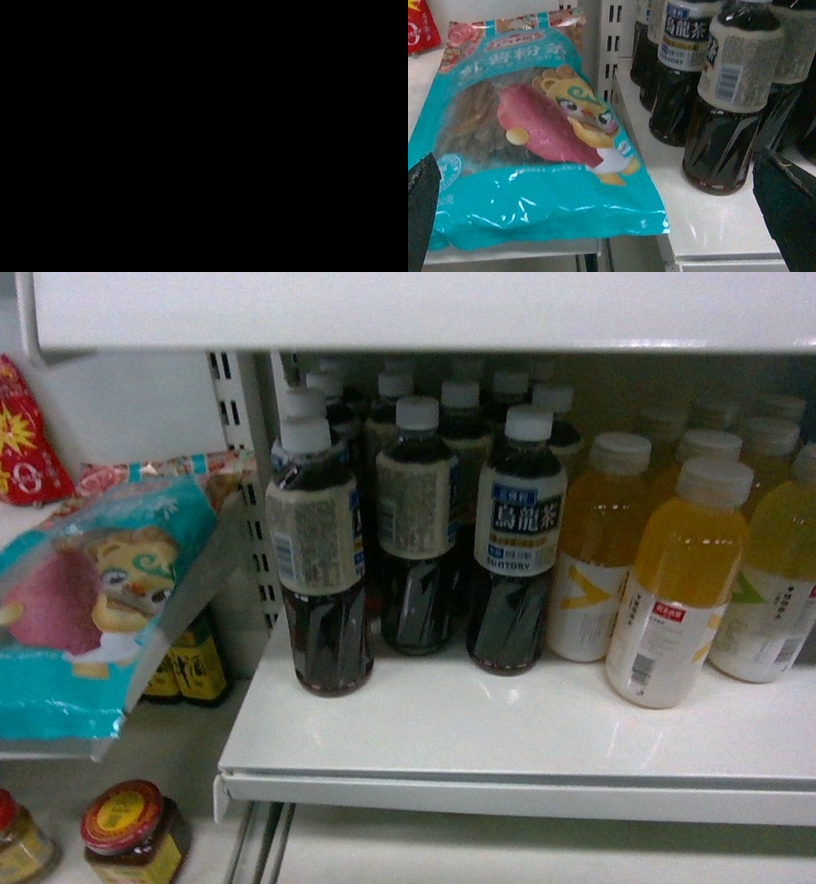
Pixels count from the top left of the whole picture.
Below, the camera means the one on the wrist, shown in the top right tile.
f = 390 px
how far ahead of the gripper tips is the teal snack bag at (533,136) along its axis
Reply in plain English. Estimated 17.8 cm.
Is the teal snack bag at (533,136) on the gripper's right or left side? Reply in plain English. I'm going with left.
